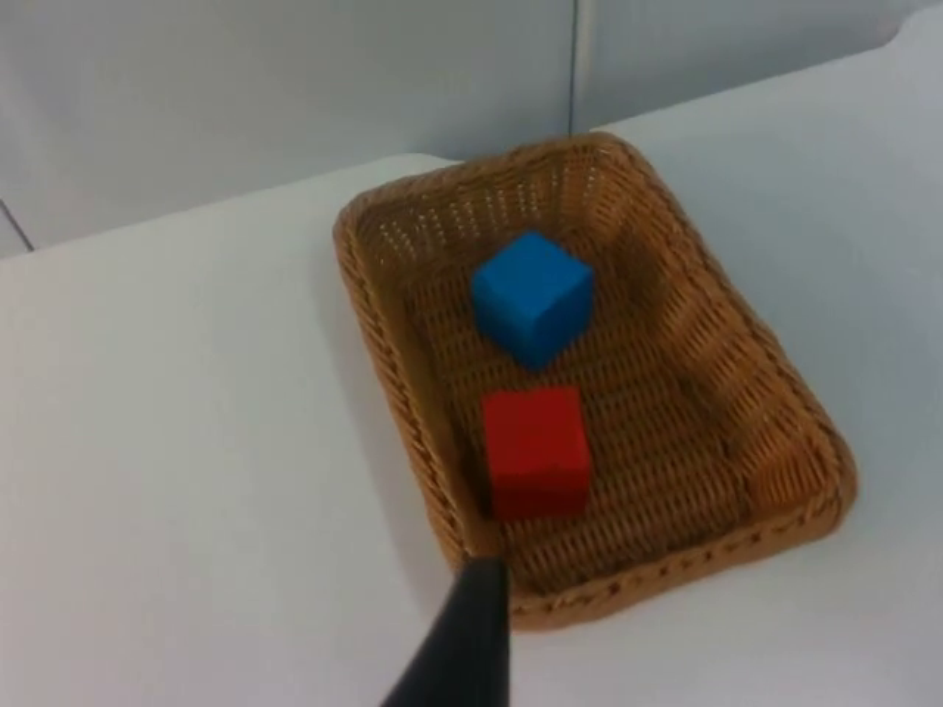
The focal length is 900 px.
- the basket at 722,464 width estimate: 7.7 in
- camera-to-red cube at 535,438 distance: 17.6 in
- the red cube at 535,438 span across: 1.9 in
